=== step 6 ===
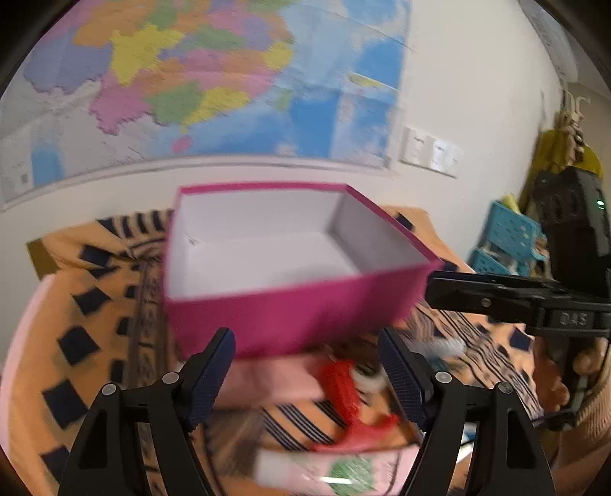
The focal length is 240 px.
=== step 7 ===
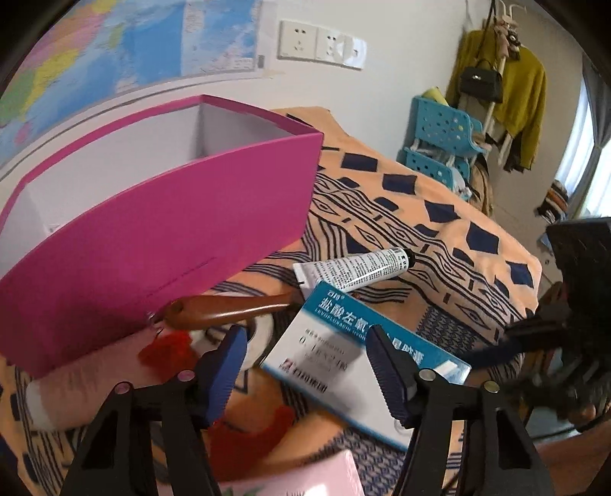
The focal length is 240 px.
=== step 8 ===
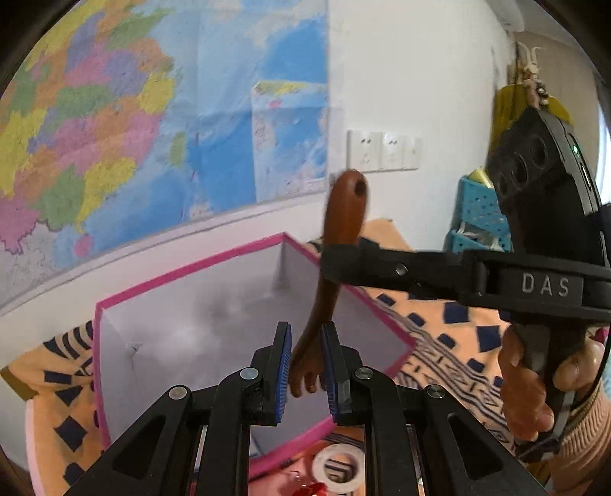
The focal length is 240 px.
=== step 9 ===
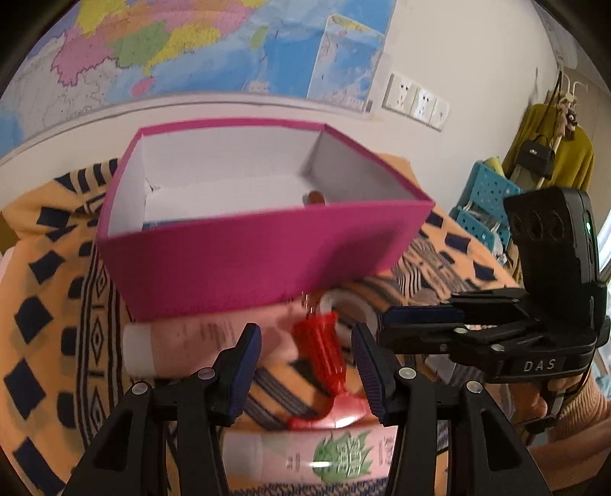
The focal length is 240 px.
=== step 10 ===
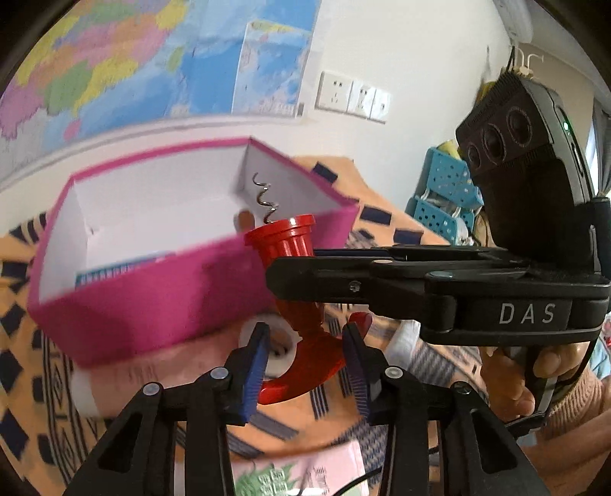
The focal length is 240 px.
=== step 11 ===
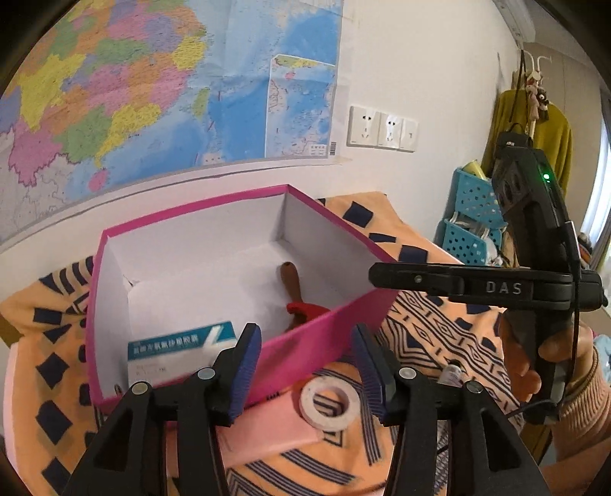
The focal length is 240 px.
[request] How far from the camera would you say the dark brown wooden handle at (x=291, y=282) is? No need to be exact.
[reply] about 33 centimeters
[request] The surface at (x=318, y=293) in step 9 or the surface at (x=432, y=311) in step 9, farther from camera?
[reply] the surface at (x=318, y=293) in step 9
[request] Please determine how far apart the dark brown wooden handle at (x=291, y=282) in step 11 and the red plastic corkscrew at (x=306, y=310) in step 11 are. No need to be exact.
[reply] about 7 centimeters
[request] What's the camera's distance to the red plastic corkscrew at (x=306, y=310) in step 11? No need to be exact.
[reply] about 27 centimeters
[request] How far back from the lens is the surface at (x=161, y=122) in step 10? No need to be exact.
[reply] about 26 centimeters
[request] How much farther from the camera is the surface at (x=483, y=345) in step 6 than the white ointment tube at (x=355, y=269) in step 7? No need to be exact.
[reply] 10 centimeters
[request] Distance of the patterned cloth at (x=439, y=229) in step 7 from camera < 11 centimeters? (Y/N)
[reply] N
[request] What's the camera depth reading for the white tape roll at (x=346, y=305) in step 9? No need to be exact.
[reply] about 23 centimeters
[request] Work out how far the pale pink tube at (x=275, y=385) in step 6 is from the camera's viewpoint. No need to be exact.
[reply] about 19 centimeters
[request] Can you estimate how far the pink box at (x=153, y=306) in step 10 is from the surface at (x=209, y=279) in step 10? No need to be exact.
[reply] about 5 centimeters
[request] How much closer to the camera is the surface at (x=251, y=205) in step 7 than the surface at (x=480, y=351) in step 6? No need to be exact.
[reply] 11 centimeters
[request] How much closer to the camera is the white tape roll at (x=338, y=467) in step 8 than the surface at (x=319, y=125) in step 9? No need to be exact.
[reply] 15 centimeters
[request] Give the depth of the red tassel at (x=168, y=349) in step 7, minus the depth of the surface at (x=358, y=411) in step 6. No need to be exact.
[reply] -7 centimeters
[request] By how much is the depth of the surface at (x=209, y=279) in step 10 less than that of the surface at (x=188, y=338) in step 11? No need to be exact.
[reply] 4 centimeters
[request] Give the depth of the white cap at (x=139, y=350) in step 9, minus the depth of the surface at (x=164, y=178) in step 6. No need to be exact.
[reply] -20 centimeters
